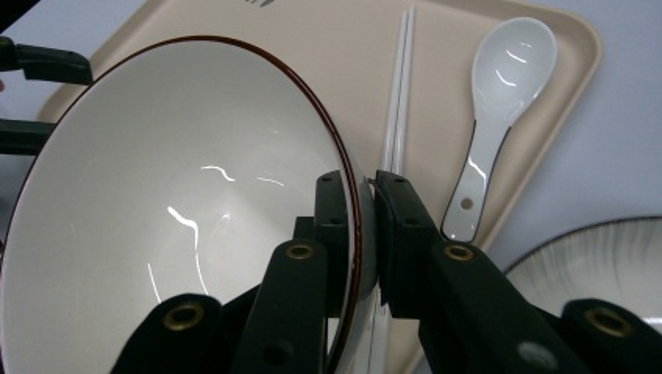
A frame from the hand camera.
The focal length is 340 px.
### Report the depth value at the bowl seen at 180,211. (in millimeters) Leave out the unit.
179

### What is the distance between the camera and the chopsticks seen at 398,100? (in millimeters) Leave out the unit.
221

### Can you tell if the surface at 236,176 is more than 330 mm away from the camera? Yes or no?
No.

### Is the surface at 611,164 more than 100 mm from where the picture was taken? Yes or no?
Yes.

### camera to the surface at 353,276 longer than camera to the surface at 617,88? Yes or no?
No.

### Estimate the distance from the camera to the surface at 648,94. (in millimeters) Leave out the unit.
185

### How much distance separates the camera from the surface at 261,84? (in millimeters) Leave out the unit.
121

